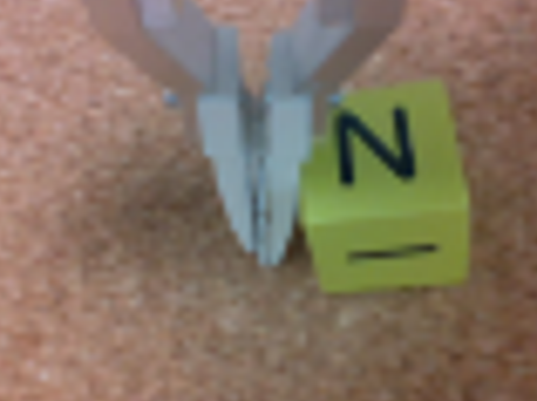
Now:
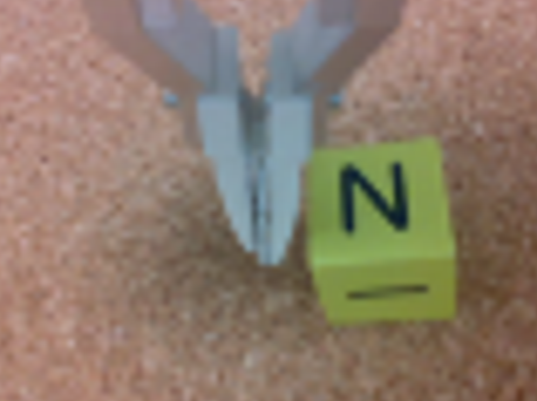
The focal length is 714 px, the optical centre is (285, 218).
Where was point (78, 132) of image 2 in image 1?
[133, 73]
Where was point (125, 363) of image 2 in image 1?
[205, 324]
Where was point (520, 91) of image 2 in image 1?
out of view
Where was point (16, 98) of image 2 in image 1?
[62, 38]
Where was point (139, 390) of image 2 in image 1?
[223, 354]
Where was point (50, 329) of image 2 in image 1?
[116, 287]
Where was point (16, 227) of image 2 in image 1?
[70, 176]
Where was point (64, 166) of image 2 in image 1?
[120, 110]
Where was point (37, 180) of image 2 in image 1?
[90, 125]
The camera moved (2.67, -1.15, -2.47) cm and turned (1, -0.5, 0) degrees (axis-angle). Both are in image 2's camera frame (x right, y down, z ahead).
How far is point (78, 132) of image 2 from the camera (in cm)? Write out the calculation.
In image 1: (133, 73)
Lens distortion: small
Corrected for the turn = (133, 73) rotated by (-1, 0.5, 0) degrees = (140, 86)
Parallax in x = 140 − 78 = 62 px
Pixels from centre = 140 − 285 = -145 px
Depth = (focal length × move right − pixels from centre × move ahead) ÷ parallax = (714 × 2.67 − (-145) × (-2.47)) ÷ 62 = (1906.38 − 358.15) ÷ 62 = 1548.23 ÷ 62 = 25.0 cm
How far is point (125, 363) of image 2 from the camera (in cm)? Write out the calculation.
In image 1: (205, 324)
Lens distortion: small
Corrected for the turn = (205, 324) rotated by (-1, 0.5, 0) degrees = (211, 337)
Parallax in x = 211 − 125 = 86 px
Pixels from centre = 211 − 285 = -74 px
Depth = (focal length × move right − pixels from centre × move ahead) ÷ parallax = (714 × 2.67 − (-74) × (-2.47)) ÷ 86 = (1906.38 − 182.78) ÷ 86 = 1723.6 ÷ 86 = 20.0 cm
